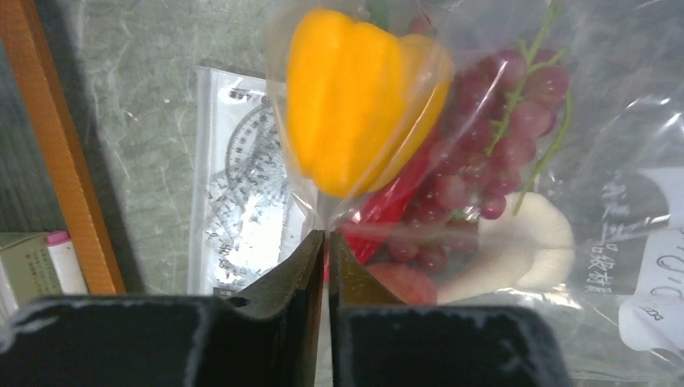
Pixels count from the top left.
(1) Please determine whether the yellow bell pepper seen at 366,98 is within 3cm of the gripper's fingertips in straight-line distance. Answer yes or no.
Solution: No.
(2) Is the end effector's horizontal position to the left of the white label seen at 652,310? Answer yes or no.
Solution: Yes.
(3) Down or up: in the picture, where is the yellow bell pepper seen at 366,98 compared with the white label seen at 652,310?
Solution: Up.
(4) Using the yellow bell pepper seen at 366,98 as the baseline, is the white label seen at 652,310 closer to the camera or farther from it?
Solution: Farther.
